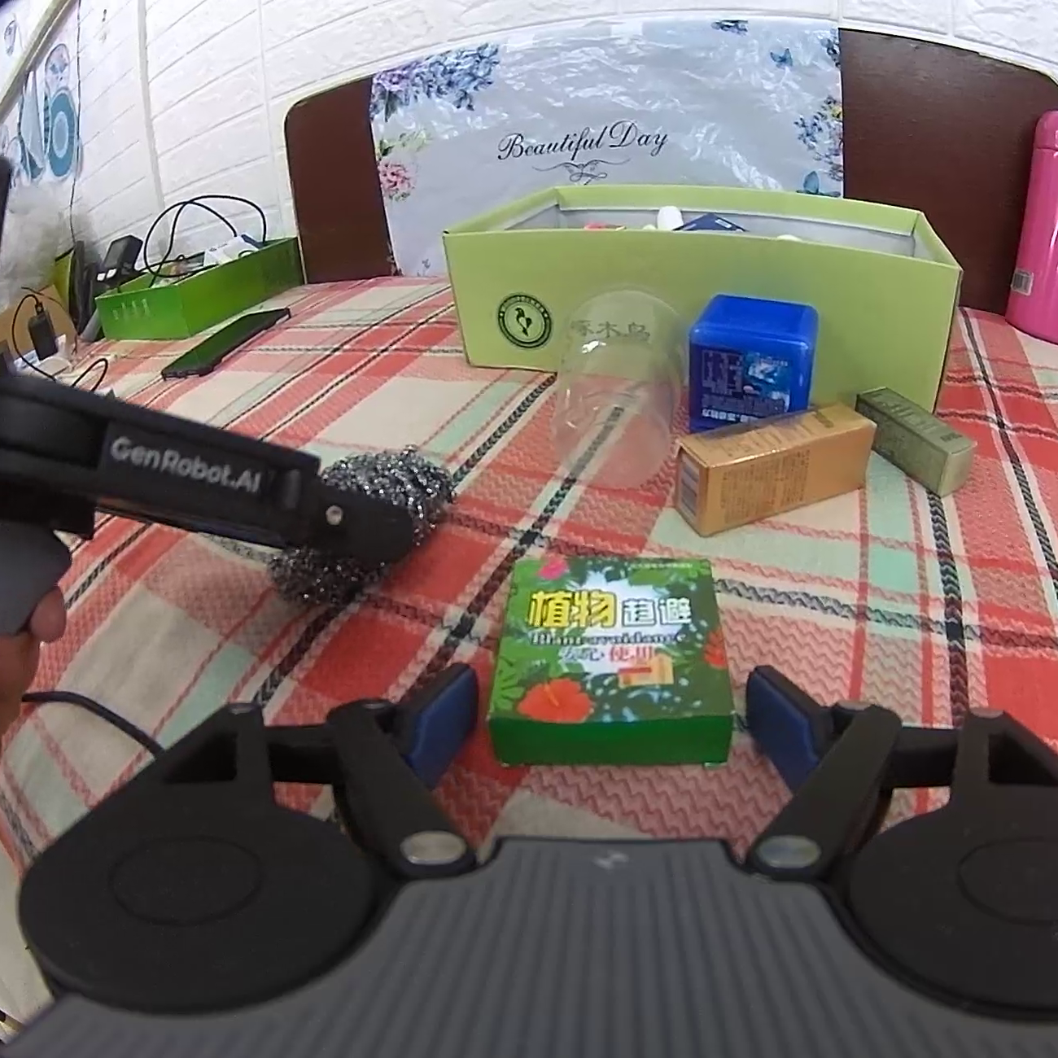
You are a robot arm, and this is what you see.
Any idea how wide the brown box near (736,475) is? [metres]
Around 0.036 meters across.
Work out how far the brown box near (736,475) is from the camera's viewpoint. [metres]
0.212 meters.
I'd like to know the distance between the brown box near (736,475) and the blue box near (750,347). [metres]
I get 0.067 meters.
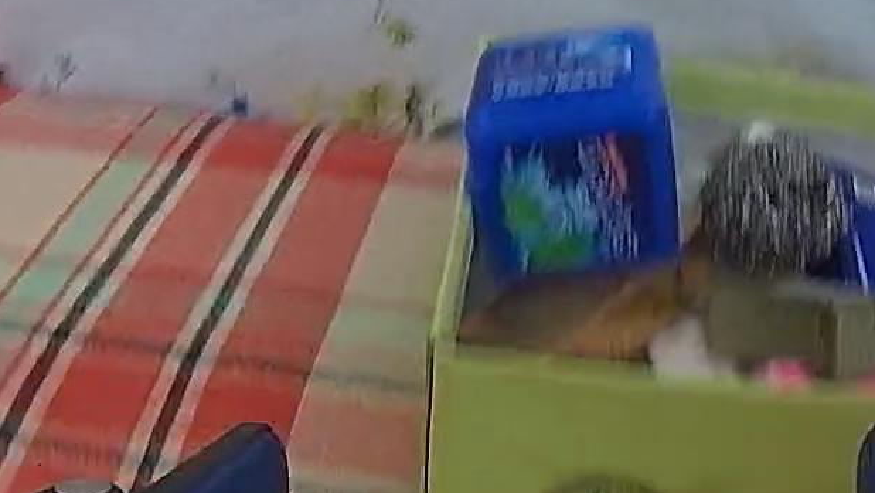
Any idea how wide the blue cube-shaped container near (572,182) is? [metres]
Around 0.054 meters across.
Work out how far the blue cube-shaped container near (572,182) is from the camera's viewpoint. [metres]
0.280 meters.
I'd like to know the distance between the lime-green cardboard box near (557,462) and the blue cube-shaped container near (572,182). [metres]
I get 0.074 meters.
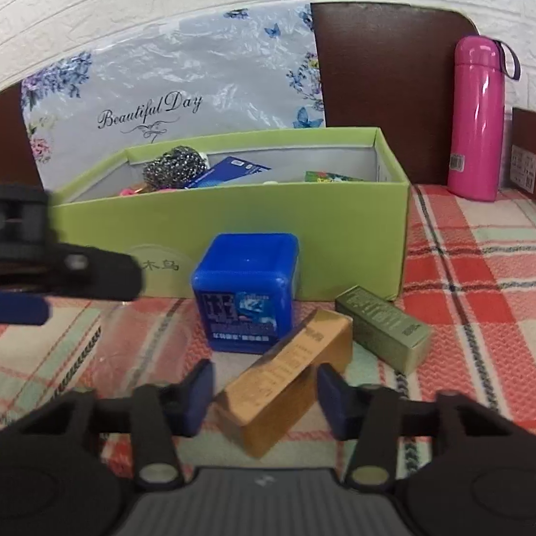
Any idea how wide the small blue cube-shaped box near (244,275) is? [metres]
Around 0.054 meters across.
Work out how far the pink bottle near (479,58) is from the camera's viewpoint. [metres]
0.291 meters.
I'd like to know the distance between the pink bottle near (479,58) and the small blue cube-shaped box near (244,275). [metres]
I get 0.365 meters.
